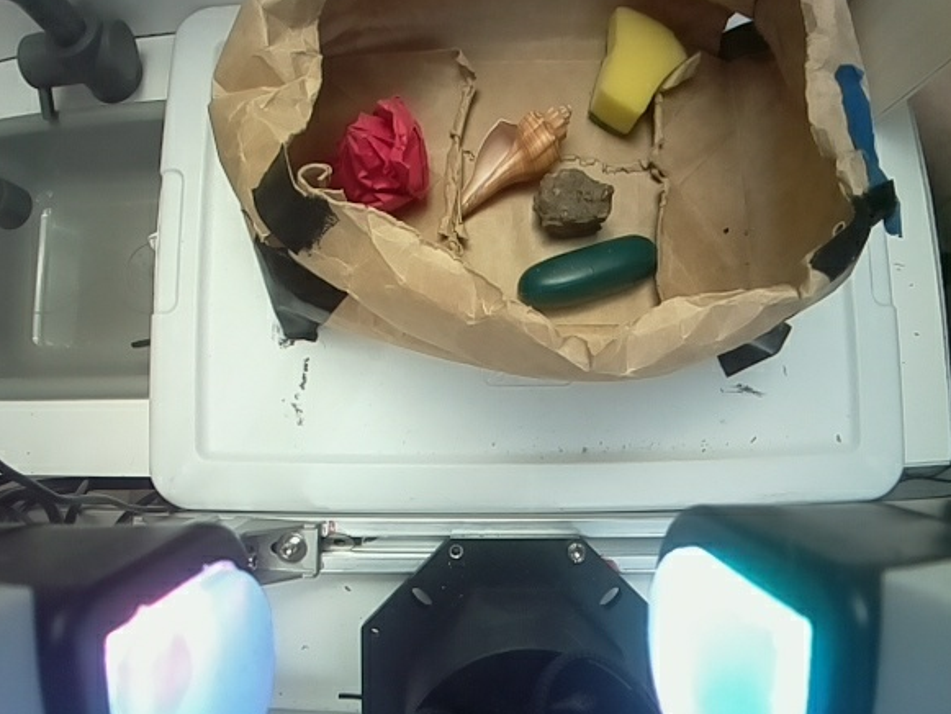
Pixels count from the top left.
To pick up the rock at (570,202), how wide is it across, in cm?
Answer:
4 centimeters.
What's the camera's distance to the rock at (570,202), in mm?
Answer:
261 millimeters.
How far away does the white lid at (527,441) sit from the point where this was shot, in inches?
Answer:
11 inches.
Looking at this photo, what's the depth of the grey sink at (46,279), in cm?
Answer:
39 centimeters.
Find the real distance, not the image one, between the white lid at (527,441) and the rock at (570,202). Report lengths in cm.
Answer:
12 centimeters.
